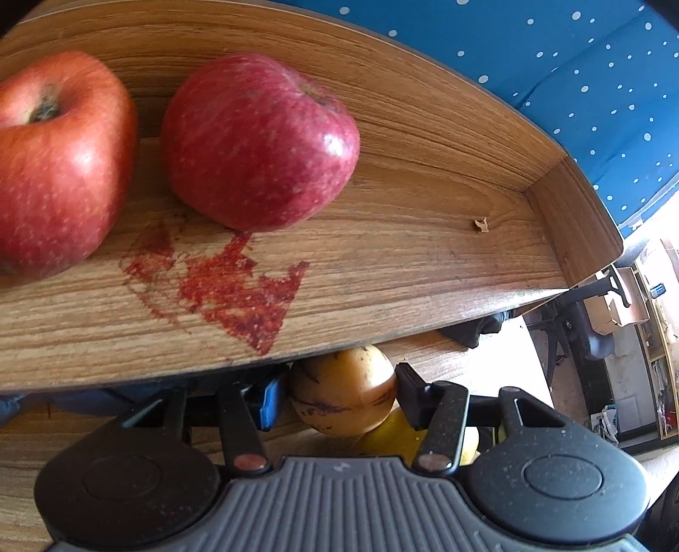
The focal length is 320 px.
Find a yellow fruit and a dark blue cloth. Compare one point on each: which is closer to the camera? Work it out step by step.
Yellow fruit: pixel (345, 392), depth ≈ 11.6 cm
Dark blue cloth: pixel (567, 77), depth ≈ 13.7 cm
Depths: 11.6 < 13.7
Closer to the camera: yellow fruit
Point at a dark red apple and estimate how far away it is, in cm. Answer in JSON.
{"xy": [258, 144], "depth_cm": 7.4}
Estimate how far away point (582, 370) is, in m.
1.657
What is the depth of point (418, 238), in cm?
15.8
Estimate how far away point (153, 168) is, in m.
0.103
